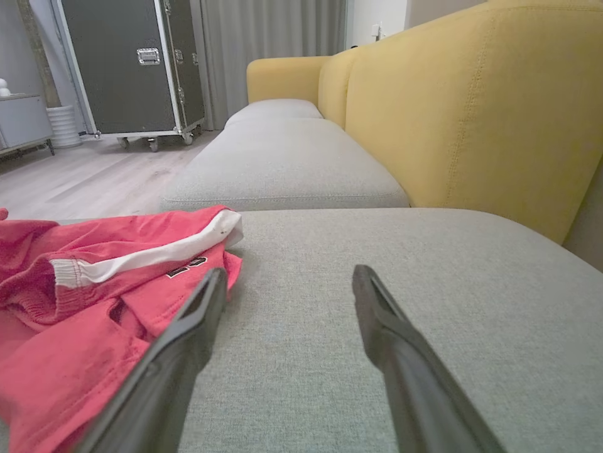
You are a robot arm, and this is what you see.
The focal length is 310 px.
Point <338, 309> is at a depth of 26.1 cm.
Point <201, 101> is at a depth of 323.7 cm.
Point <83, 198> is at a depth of 163.7 cm.
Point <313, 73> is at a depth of 263.6 cm.
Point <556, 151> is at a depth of 58.3 cm.
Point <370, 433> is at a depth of 17.4 cm.
